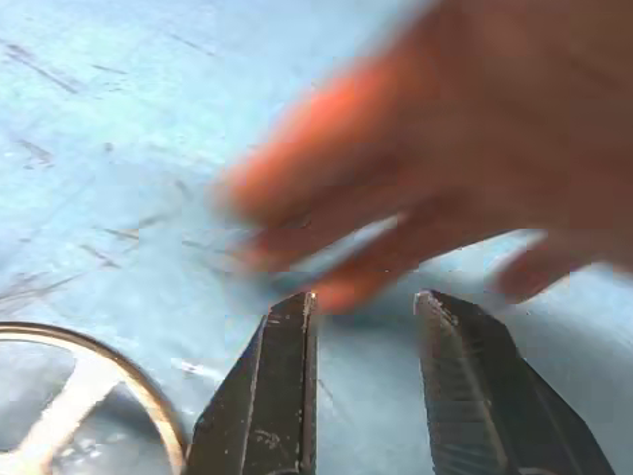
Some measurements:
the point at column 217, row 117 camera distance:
247 millimetres
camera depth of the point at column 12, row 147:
209 millimetres
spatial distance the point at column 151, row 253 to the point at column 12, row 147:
80 millimetres
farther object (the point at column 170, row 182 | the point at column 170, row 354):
the point at column 170, row 182
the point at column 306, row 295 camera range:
93 millimetres
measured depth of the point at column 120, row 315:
166 millimetres
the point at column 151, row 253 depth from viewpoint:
186 millimetres
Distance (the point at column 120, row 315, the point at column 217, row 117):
115 millimetres
